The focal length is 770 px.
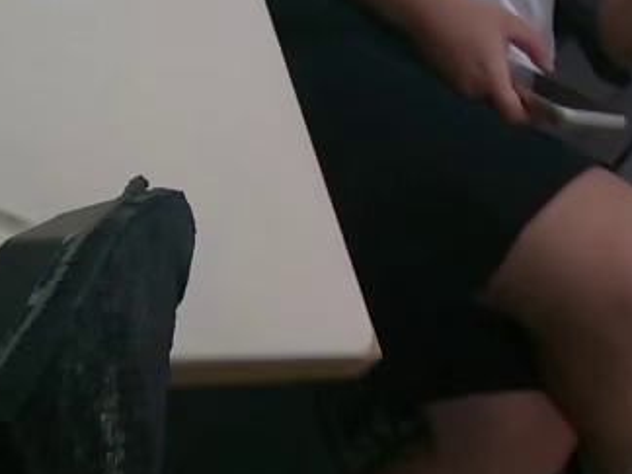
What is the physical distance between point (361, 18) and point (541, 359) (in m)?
0.31

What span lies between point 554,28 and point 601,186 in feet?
1.33

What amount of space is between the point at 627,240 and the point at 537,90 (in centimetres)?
23.9

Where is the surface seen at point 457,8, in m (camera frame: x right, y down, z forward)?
(0.114, -0.184, 0.601)

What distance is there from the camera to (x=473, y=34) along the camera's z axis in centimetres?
59.4

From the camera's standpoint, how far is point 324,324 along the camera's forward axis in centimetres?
26.4

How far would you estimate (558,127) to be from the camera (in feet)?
2.07

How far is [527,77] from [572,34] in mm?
216

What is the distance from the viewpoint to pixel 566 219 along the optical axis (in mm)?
479

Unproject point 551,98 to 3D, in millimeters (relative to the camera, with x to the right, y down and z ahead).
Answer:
(219, -129, 688)

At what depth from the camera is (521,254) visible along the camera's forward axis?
0.48m

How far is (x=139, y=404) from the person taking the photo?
0.273ft

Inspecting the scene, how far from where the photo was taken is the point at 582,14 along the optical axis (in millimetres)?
816

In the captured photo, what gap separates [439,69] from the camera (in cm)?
60.6

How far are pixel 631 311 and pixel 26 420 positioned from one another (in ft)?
1.60

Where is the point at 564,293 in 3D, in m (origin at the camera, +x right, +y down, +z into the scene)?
(0.162, 0.037, 0.486)

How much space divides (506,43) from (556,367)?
266mm

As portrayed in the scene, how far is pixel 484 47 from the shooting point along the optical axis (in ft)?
1.94
